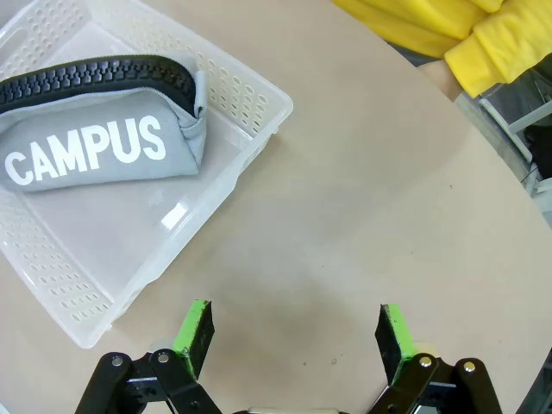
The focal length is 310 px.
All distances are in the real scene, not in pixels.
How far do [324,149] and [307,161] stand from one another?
21 mm

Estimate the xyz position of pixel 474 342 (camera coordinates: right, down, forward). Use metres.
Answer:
(0.216, 0.142, 0.271)

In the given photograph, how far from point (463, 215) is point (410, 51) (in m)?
0.267

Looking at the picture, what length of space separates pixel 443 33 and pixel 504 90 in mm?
1550

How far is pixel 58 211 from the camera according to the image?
0.240 meters

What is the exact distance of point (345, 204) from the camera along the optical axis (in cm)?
27.7

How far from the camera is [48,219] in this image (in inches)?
9.32

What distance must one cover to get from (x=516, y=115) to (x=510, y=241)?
158.5 cm

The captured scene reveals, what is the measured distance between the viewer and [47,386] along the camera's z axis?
0.211m

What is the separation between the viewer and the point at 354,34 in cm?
31.5

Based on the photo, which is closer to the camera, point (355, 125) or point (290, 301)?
point (290, 301)

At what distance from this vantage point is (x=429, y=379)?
0.081 meters

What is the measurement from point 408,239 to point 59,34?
0.434 metres

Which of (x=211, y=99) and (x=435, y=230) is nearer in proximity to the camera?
(x=211, y=99)

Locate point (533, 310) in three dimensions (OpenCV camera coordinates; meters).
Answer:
(0.330, 0.126, 0.289)

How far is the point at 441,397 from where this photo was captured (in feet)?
0.272

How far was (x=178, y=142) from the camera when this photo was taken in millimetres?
220

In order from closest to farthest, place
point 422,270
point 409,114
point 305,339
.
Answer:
point 305,339
point 422,270
point 409,114

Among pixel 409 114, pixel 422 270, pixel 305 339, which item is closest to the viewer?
pixel 305 339

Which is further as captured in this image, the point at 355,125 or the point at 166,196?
the point at 355,125

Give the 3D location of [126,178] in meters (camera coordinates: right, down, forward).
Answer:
(-0.128, -0.029, 0.242)

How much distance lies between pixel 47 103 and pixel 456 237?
37.4 cm

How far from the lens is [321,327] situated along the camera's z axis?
256mm
